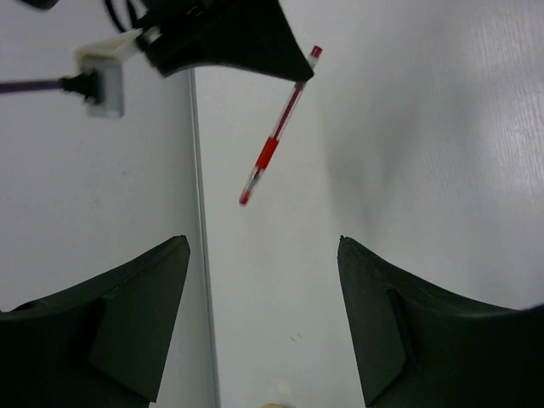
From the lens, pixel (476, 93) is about 34.1 centimetres away.
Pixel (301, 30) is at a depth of 51.8 centimetres.
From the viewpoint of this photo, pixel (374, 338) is 9.8 centimetres away.
